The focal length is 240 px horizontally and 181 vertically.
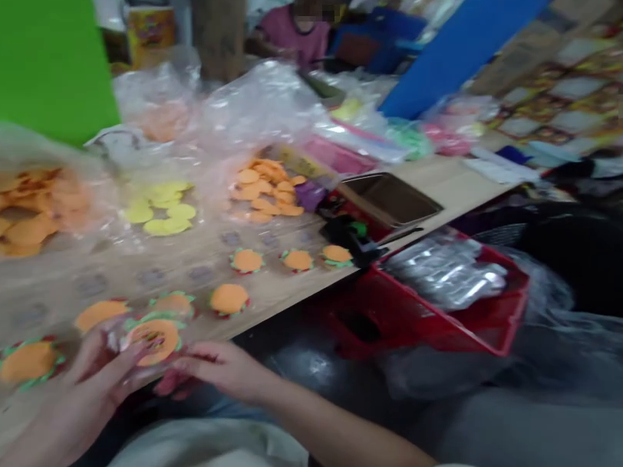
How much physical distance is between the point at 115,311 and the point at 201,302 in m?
0.12

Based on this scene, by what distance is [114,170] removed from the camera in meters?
0.41

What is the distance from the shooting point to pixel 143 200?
1.483ft

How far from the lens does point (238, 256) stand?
44.6 centimetres

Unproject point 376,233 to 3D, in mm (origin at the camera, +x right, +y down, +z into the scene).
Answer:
(142, 0, 610)

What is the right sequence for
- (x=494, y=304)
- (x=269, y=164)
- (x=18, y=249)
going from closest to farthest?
(x=18, y=249) < (x=269, y=164) < (x=494, y=304)

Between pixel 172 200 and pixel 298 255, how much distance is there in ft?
1.09

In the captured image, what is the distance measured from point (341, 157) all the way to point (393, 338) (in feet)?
2.55

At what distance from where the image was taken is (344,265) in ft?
1.75

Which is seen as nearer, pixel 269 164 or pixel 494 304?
pixel 269 164

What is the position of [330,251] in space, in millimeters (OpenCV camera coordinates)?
(37, 51, 539)

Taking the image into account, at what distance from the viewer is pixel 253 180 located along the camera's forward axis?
2.011 ft

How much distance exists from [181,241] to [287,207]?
0.29 meters

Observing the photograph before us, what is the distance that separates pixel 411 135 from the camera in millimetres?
1257

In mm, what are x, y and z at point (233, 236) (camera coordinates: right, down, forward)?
(-171, 8, 507)

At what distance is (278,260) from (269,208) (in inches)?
8.11

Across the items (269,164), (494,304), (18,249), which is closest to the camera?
(18,249)

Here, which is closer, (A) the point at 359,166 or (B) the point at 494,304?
(A) the point at 359,166

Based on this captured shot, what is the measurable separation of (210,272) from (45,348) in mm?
256

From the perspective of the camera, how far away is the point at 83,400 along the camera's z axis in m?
0.15

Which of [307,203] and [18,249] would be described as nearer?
[18,249]

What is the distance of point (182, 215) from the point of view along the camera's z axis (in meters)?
0.48

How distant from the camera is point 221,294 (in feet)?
1.21
